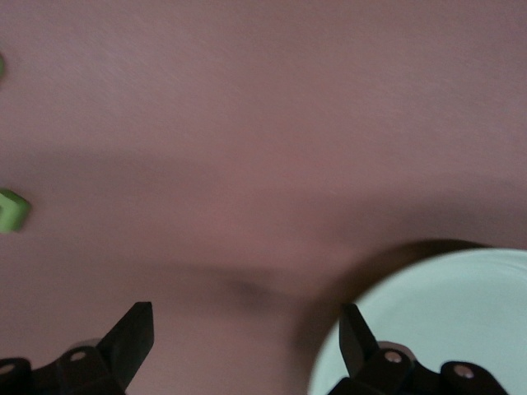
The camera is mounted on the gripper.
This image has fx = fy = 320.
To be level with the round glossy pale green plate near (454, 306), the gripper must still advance 3.5 cm.
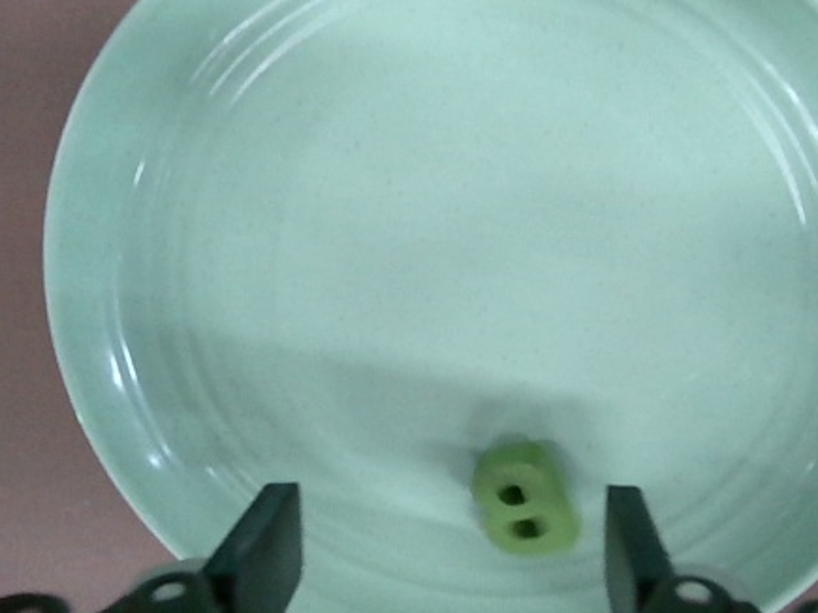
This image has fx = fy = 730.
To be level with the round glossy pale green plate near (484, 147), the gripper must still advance 1.0 cm.
